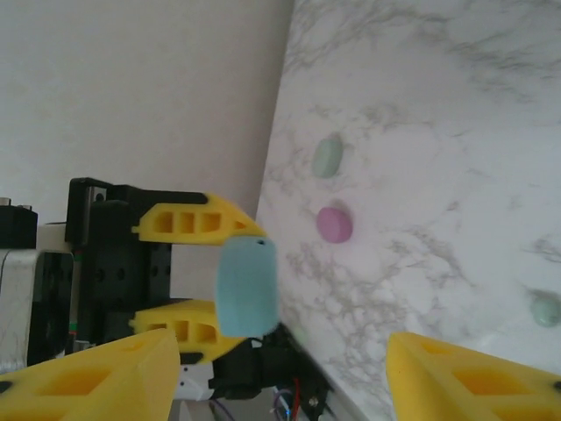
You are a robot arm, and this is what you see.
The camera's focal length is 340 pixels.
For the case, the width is 0.026 m.
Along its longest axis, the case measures 0.044 m.
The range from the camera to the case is 0.144 m.
